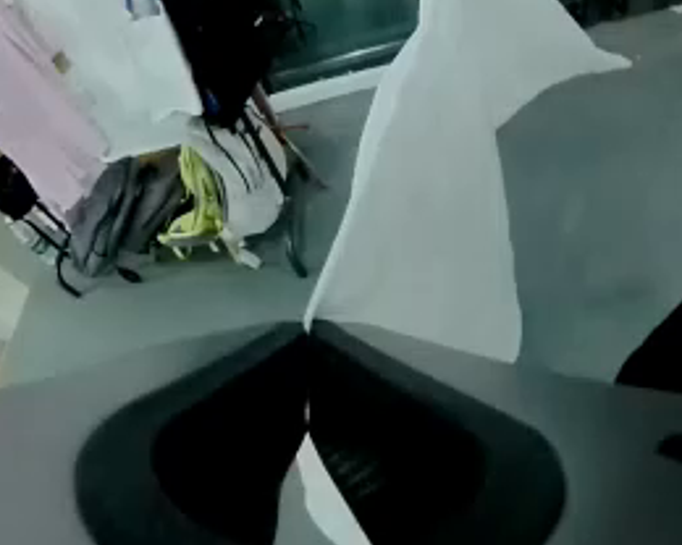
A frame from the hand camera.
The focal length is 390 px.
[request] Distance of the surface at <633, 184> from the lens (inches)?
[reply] 44.3 in
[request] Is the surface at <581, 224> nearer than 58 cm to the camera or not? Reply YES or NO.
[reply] NO
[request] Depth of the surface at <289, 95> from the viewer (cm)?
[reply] 174.7 cm
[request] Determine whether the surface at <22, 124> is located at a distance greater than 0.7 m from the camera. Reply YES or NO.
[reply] YES
